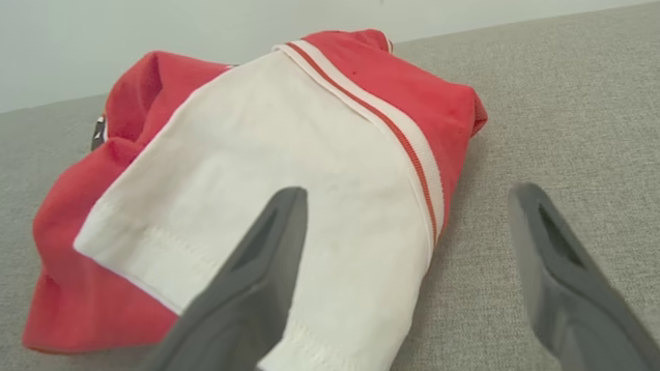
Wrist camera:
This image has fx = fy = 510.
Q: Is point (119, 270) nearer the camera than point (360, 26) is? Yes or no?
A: yes
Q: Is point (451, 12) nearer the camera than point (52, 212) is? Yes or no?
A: no
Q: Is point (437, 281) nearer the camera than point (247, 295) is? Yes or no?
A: no
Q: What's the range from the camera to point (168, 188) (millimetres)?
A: 192 mm
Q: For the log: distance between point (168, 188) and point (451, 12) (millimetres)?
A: 505 mm
